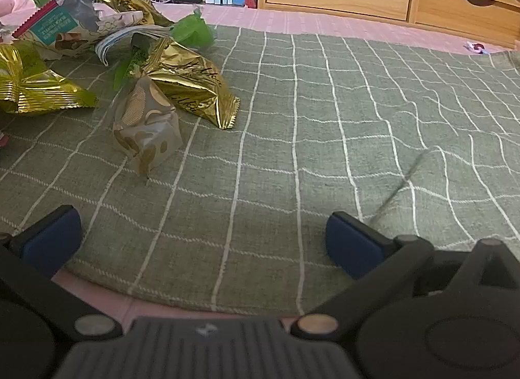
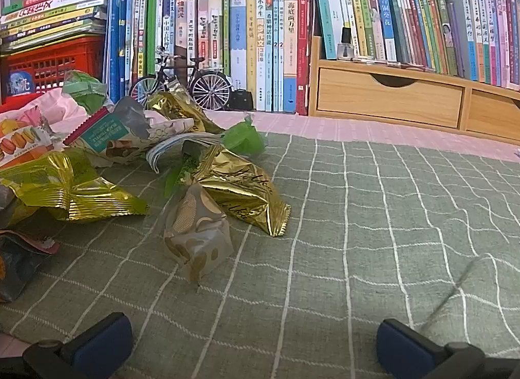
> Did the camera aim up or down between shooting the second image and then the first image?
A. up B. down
B. down
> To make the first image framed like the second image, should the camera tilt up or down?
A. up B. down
A. up
